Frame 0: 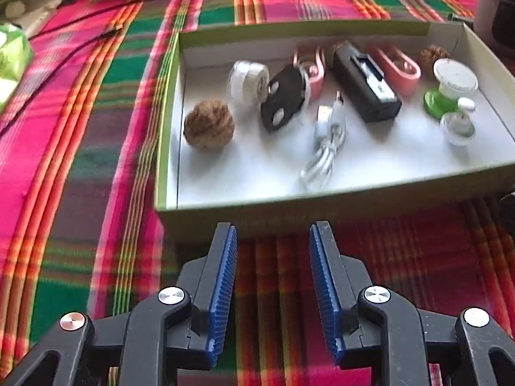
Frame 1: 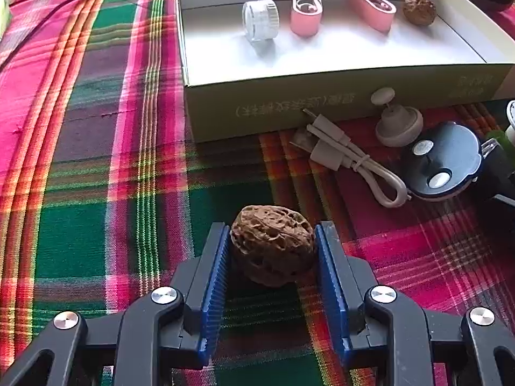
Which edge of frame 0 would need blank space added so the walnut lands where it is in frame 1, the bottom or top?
Top.
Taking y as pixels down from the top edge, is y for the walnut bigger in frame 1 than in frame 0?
Yes.
